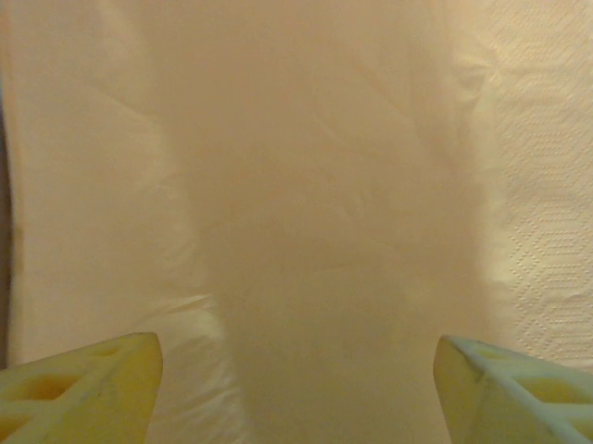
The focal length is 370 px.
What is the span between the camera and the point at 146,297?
0.388 ft

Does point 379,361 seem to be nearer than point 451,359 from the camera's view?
No

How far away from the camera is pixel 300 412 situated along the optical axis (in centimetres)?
11.6

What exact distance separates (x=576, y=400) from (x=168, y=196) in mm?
117

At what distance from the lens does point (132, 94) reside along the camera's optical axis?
0.121 metres

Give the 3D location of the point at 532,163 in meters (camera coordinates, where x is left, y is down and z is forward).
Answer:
(-0.083, -0.020, 0.125)

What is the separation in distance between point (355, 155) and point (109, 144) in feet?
0.271

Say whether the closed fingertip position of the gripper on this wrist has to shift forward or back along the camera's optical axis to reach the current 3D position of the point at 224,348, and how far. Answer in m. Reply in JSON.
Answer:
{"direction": "forward", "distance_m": 0.024}

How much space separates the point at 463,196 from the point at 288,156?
6.2 cm

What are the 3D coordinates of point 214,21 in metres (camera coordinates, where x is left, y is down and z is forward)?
(0.028, -0.069, 0.125)

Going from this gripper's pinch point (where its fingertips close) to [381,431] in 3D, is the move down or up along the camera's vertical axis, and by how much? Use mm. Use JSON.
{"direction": "down", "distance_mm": 34}

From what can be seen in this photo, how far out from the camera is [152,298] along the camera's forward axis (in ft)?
0.388

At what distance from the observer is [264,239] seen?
0.122 meters

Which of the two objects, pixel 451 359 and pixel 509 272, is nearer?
pixel 451 359

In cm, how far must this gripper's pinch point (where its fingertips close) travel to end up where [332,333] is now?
2.8

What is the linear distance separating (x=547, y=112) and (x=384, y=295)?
86 millimetres

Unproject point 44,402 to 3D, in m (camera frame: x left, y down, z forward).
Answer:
(0.042, 0.030, 0.060)

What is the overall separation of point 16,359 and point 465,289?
0.479 feet

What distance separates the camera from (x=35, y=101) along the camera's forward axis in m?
0.117

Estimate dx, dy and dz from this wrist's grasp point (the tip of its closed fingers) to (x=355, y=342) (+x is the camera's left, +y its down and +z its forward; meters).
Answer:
(-0.019, 0.006, 0.026)

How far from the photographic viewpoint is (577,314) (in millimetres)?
121

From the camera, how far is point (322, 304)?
0.121m

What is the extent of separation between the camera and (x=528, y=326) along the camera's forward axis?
121 millimetres

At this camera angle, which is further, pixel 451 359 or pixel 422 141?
pixel 422 141
